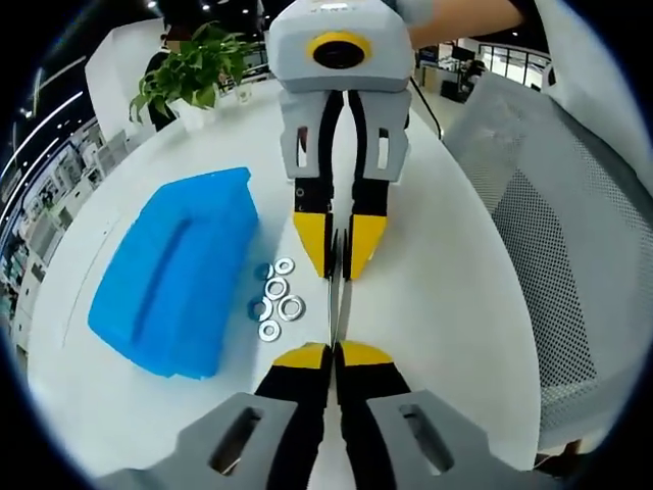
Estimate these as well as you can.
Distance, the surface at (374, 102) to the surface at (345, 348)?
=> 0.140 metres
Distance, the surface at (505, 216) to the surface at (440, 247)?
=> 0.127 metres
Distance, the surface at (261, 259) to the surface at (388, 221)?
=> 0.114 metres
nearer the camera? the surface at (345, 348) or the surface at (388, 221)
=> the surface at (345, 348)
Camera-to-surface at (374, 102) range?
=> 0.108 metres
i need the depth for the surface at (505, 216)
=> 0.193 metres
